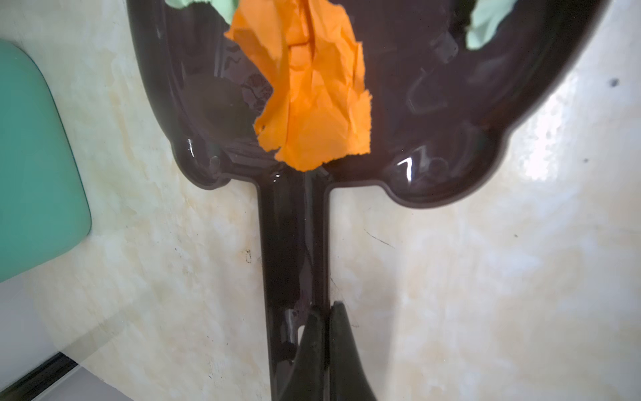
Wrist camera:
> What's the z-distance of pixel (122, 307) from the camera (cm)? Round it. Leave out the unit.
25
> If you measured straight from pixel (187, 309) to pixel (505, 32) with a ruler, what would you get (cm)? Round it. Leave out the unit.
27
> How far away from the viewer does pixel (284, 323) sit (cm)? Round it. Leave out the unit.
10
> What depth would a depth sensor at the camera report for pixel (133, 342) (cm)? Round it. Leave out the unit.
27
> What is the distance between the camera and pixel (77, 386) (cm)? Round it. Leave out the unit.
41
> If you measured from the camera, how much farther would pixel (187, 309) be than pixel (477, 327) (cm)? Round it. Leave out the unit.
9
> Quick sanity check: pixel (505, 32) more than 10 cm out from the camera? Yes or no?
no
